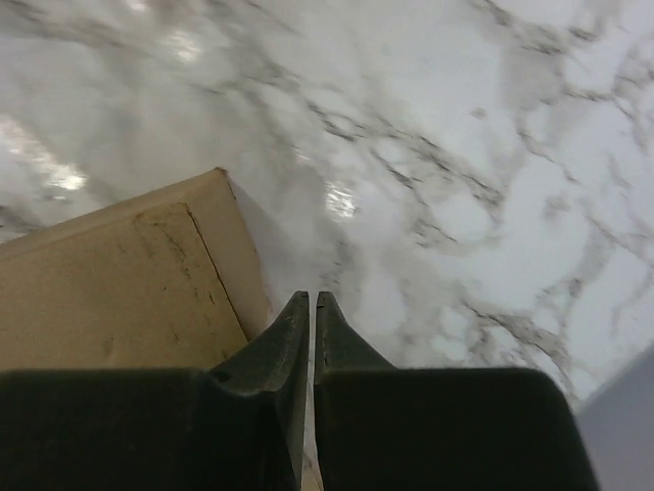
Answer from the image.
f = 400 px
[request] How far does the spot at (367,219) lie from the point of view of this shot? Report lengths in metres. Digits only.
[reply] 0.23
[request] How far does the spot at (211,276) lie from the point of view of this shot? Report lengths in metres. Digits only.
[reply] 0.12
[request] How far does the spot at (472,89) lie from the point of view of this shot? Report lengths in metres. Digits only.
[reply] 0.22
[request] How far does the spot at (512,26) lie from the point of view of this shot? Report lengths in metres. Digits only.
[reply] 0.21
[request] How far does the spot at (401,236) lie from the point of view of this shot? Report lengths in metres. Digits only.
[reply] 0.23
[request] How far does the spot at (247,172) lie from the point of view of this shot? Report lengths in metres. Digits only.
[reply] 0.21
